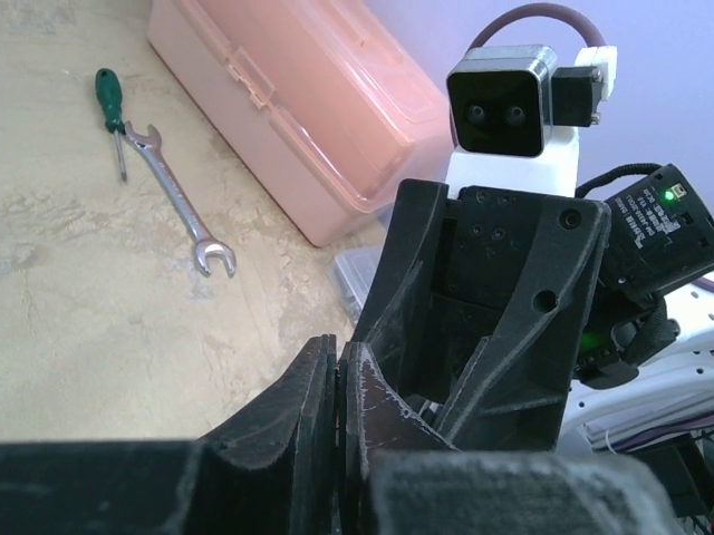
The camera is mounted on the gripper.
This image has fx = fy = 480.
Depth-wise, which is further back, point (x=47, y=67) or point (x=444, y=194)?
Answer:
point (x=47, y=67)
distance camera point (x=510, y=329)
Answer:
16.2 cm
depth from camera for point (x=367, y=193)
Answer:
57.6 cm
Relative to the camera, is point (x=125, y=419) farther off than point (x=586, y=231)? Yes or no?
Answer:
yes
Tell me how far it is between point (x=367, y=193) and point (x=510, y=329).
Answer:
43.0 cm
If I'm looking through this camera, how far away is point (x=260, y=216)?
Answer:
63.0 cm
